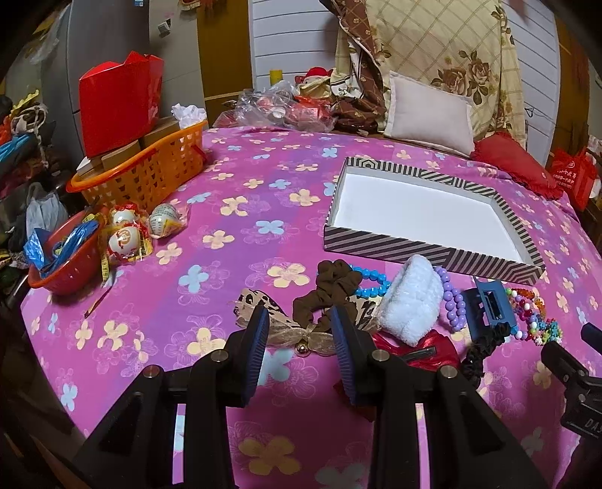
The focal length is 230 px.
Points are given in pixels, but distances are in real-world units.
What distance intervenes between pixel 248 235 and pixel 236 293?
3.75 inches

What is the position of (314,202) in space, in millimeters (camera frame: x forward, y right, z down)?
(357, 21, -79)

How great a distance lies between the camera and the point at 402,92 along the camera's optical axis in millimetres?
761

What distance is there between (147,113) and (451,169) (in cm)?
66.7

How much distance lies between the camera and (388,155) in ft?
1.718

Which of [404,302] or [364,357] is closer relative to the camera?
[364,357]

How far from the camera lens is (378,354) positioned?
0.076m

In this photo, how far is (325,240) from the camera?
0.263m

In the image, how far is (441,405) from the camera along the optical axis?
0.168 ft

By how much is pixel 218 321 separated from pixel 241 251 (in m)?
0.100

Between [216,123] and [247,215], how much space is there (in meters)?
0.781

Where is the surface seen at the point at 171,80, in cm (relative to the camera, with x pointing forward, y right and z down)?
(103.3, -86.9, -114.9)

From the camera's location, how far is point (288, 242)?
289 mm

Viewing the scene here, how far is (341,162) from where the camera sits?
0.477 m

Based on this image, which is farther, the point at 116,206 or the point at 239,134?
the point at 239,134

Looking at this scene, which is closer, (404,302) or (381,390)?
(381,390)

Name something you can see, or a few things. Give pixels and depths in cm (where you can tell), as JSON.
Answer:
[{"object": "red bag", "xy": [117, 102]}, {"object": "red bowl", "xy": [57, 256]}, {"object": "leopard bow", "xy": [251, 298], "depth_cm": 20.2}, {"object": "orange basket", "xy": [151, 177], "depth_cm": 33.8}, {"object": "striped box", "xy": [425, 251]}]

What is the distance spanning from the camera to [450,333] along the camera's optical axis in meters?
0.183
